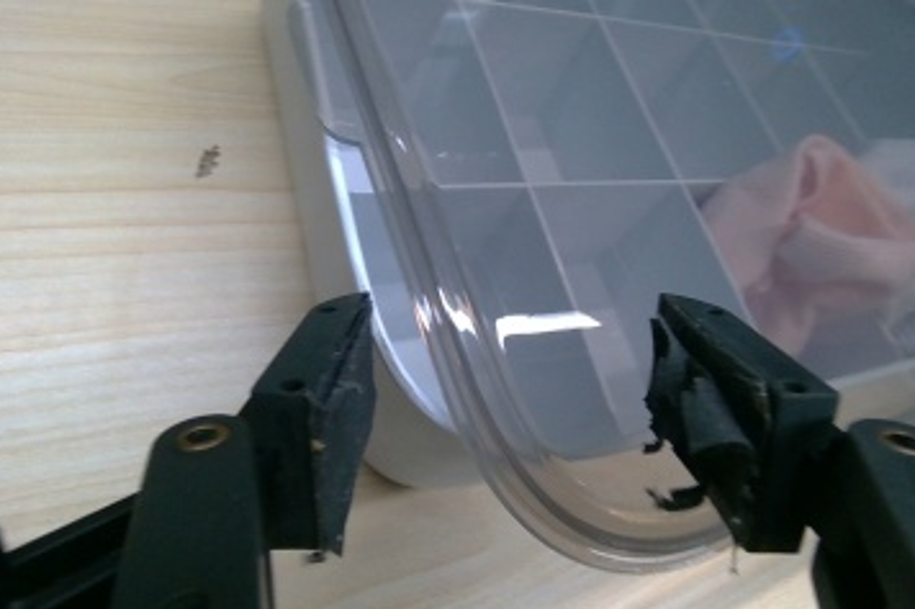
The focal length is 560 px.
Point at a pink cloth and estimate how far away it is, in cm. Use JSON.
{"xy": [823, 242], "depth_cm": 17.4}
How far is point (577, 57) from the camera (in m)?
0.23
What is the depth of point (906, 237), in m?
0.18
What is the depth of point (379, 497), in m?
0.17
